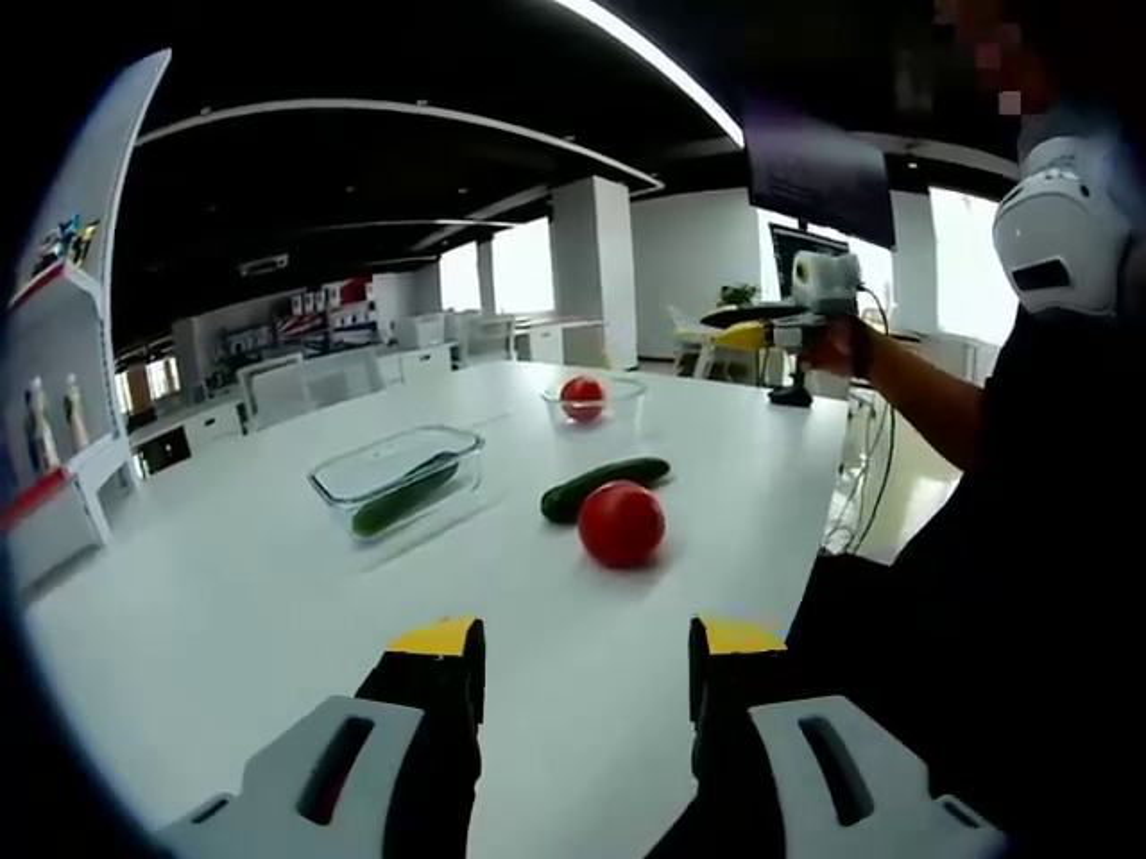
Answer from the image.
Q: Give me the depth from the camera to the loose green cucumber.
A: 35.9 centimetres.
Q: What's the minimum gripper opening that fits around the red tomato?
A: 6.9 centimetres.
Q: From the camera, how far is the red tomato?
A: 28.0 centimetres.
